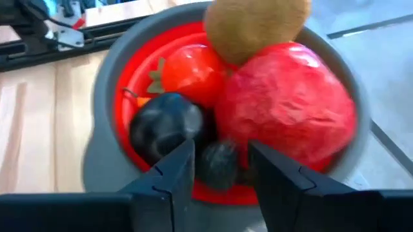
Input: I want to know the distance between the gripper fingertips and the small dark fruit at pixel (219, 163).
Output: ~0.3 inches
